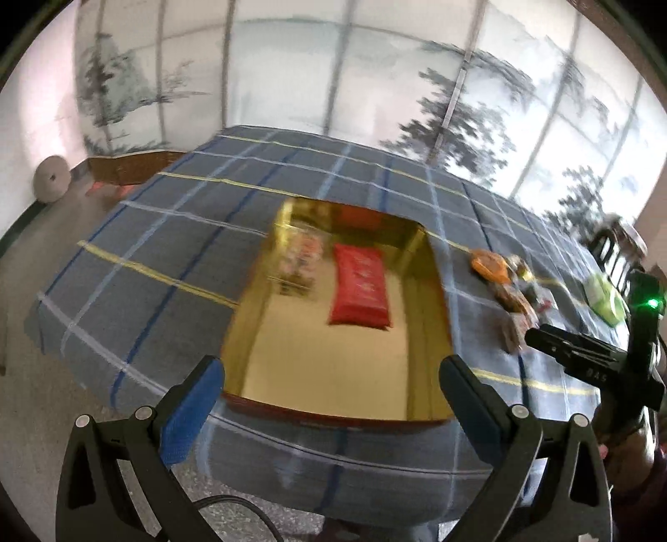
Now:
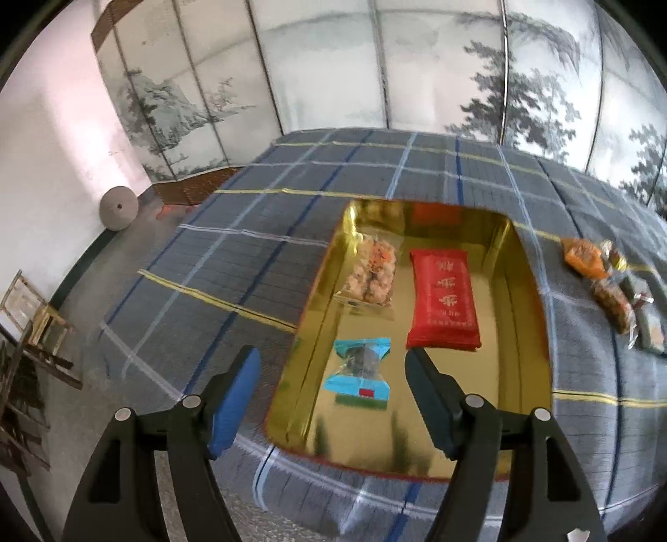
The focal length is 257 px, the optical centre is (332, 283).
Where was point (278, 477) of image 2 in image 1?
[222, 436]
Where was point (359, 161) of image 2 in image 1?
[297, 163]
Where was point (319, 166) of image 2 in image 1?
[259, 163]
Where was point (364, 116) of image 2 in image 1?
[306, 120]
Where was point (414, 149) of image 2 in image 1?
[349, 159]
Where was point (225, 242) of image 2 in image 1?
[167, 222]
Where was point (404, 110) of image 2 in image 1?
[345, 120]
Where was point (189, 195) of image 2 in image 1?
[121, 175]
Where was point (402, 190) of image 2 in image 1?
[333, 194]
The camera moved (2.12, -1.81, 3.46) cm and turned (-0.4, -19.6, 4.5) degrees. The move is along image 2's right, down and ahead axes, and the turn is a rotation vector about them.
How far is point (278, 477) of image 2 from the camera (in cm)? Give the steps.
Match in image 1: (222, 436)
Lens distortion: too large to triangulate
Depth: about 14.2 cm
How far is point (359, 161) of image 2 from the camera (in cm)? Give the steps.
Match in image 1: (297, 163)
Lens distortion: too large to triangulate
Depth: about 42.9 cm
